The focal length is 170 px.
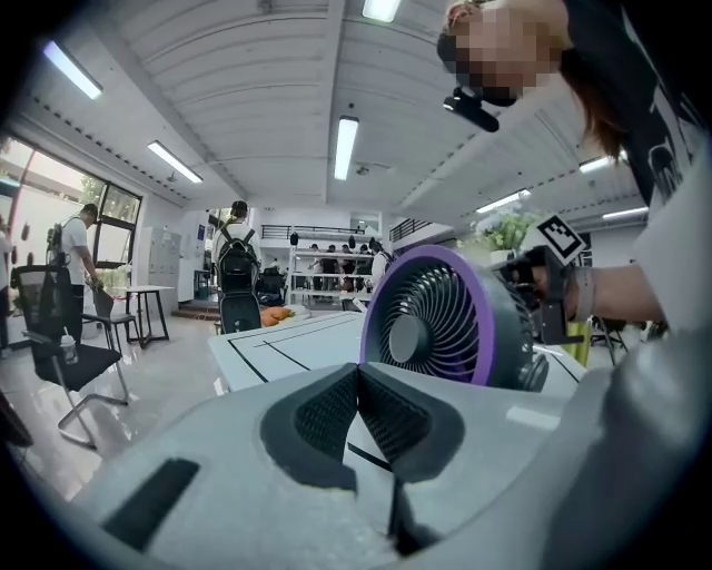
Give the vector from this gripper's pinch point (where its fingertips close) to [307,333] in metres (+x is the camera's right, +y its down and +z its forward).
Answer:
(-0.156, 0.112, 0.368)

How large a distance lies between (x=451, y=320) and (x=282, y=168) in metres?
3.46

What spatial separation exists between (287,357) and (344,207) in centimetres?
401.2

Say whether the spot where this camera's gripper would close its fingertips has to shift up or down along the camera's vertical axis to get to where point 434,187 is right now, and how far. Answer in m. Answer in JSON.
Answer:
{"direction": "up", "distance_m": 1.945}

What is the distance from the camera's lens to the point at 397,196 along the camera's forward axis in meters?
3.65

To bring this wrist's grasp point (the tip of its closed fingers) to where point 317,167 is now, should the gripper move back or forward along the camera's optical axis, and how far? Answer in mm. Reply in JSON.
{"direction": "forward", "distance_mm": 2473}

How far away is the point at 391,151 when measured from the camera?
221.0 cm

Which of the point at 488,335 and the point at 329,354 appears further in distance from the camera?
the point at 329,354

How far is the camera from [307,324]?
568mm

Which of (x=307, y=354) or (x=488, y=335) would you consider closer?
(x=488, y=335)

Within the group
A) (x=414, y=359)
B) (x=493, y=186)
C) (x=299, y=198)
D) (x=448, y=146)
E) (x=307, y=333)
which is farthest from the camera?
(x=299, y=198)

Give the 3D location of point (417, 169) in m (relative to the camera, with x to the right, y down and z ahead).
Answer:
(1.091, -1.948, 2.593)

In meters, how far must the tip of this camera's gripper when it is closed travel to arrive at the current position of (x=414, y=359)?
0.04

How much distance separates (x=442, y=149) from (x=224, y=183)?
386.9cm

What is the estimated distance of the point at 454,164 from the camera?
209.0cm

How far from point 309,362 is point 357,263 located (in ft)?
10.71

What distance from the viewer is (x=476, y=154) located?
1734 mm

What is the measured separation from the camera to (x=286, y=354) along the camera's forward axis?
1.089ft

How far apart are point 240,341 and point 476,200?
4.70 m

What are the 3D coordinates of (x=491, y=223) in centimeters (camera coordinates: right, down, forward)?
(32.2, -13.2, 32.7)

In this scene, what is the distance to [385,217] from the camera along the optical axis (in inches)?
158.29

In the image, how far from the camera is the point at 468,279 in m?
0.09

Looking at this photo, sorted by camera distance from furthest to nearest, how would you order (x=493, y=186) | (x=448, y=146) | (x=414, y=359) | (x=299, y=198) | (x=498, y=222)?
(x=299, y=198), (x=493, y=186), (x=448, y=146), (x=498, y=222), (x=414, y=359)

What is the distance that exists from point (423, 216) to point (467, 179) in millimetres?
1678

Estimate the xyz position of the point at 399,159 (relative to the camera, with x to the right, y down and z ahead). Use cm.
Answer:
(71.4, -196.5, 238.4)

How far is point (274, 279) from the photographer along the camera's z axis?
338.7 cm
